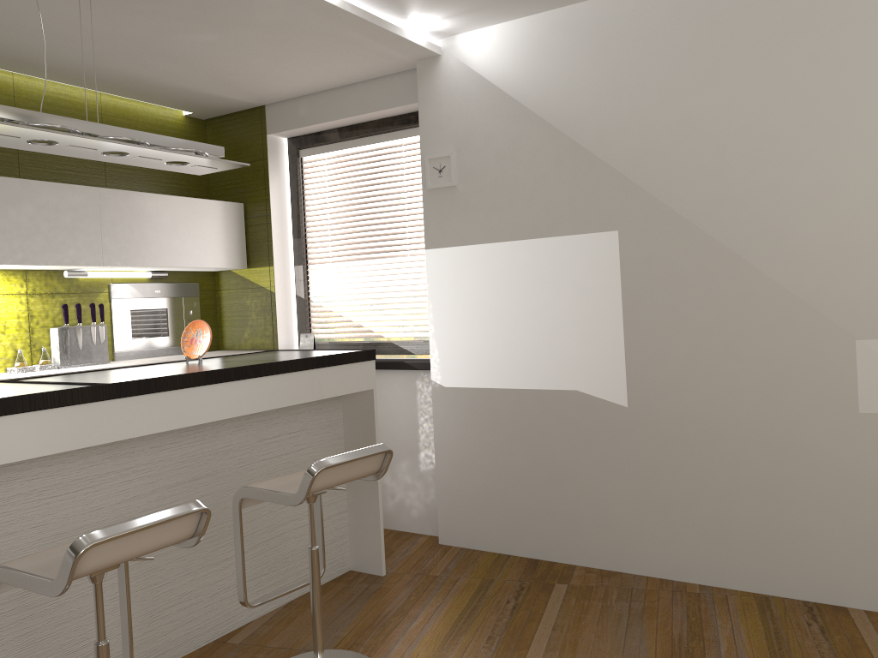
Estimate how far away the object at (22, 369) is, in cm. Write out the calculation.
Edge pixels: (6, 370), (37, 368)
True size ~ 16.3 cm
Size in pixels = sqrt((37 - 6)**2 + (370 - 368)**2) = 31 px
Focal length ~ 760 px
Depth = focal length * true size / size in pixels = 760 * 16.3 / 31 = 399.6 cm
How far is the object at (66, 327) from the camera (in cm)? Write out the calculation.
Edge pixels: (65, 304), (67, 364)
True size ~ 32.9 cm
Size in pixels = sqrt((67 - 65)**2 + (364 - 304)**2) = 60 px
Depth = focal length * true size / size in pixels = 760 * 32.9 / 60 = 416.7 cm
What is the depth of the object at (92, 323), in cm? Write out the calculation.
Edge pixels: (92, 302), (94, 344)
True size ~ 23.6 cm
Size in pixels = sqrt((94 - 92)**2 + (344 - 302)**2) = 42 px
Depth = focal length * true size / size in pixels = 760 * 23.6 / 42 = 427.0 cm
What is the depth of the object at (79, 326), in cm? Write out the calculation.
Edge pixels: (78, 303), (79, 349)
True size ~ 25.5 cm
Size in pixels = sqrt((79 - 78)**2 + (349 - 303)**2) = 46 px
Depth = focal length * true size / size in pixels = 760 * 25.5 / 46 = 421.3 cm
